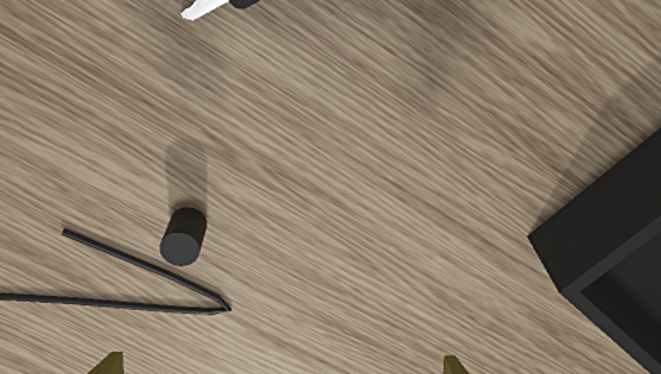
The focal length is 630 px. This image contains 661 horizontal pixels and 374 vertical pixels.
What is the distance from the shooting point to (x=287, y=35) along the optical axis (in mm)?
265

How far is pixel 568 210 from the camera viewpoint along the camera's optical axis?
11.88 inches

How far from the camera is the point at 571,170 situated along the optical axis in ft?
0.976

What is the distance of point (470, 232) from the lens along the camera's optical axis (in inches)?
12.27

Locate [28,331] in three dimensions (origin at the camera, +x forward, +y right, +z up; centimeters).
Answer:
(33.3, -15.8, -7.5)

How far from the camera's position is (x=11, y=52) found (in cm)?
26.6

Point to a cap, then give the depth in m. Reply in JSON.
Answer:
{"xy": [183, 236], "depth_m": 0.281}

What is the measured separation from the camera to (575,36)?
26.8 cm

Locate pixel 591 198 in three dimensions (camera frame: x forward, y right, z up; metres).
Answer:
(0.294, 0.121, -0.005)

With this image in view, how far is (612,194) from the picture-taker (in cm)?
28.5

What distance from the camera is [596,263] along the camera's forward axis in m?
0.267
